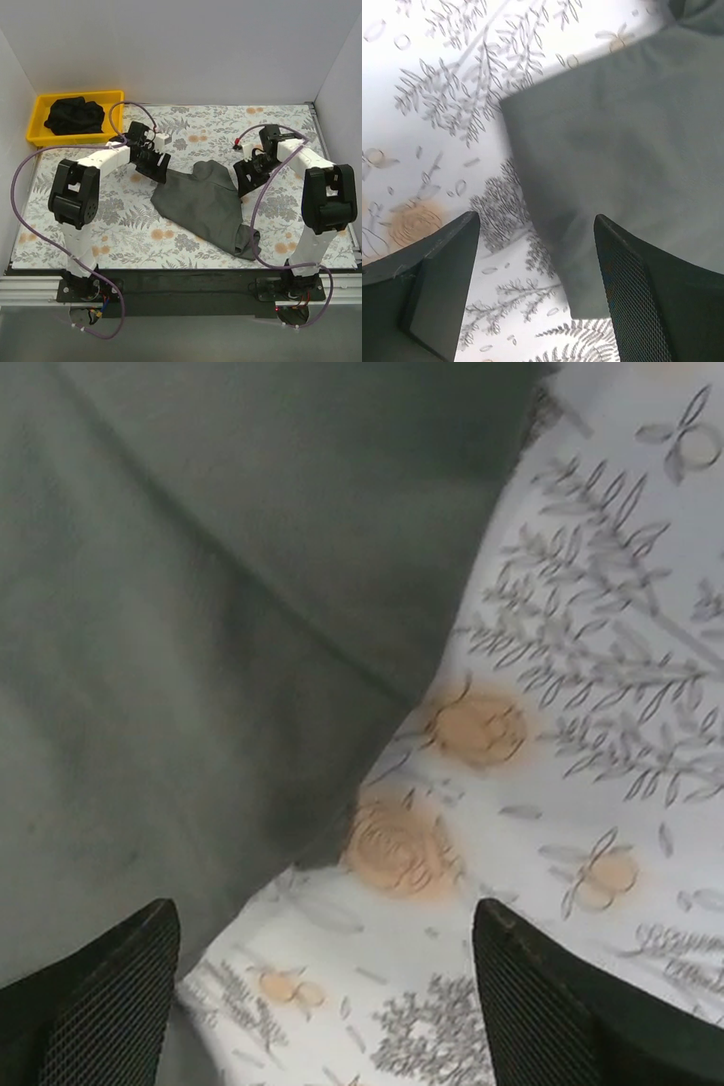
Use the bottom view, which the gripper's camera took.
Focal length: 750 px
How much reach is still needed along the approach axis to get level with the shirt seen at (46,660)? I need it in centimetres.
Answer: Roughly 5.8 centimeters
The shirt seen at (46,660): left or right of the hand?
Answer: Left
